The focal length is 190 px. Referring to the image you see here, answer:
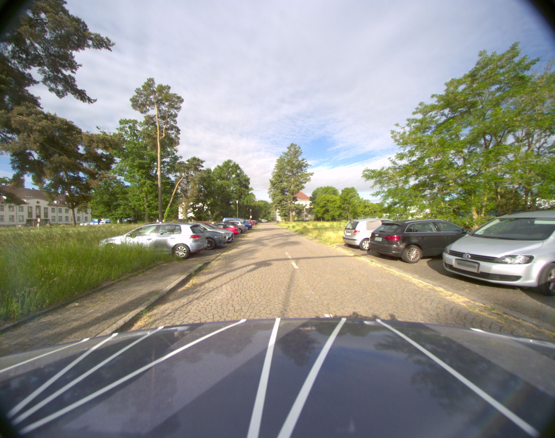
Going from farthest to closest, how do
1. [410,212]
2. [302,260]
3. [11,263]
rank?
[410,212] > [302,260] > [11,263]

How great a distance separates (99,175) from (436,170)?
48.5 feet

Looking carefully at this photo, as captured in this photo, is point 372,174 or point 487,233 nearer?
point 487,233

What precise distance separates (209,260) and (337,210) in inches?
2446

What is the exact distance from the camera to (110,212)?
64.7m

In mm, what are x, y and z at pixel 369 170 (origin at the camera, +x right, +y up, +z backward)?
(6126, 3454, -13204)

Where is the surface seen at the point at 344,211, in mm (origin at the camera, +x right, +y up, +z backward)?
(21363, 3156, -62951)

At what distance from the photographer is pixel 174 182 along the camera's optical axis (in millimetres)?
58330

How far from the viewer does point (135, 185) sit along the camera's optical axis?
1798 inches

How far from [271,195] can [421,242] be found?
72.2m

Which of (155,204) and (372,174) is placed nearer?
(372,174)

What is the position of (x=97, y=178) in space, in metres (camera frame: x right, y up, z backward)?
(-7.49, 1.77, -8.05)

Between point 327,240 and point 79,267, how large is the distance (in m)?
11.9

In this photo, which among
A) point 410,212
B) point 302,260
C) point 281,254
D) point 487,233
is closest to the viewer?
point 487,233

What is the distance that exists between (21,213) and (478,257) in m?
128

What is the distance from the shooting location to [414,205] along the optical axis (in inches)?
435

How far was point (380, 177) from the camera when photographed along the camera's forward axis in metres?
13.1

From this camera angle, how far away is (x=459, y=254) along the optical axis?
184 inches

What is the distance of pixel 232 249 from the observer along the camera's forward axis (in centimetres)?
1171

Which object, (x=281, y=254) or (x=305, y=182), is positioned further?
(x=305, y=182)

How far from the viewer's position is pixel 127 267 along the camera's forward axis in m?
5.36

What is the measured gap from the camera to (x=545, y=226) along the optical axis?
426 centimetres

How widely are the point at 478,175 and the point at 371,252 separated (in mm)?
8394
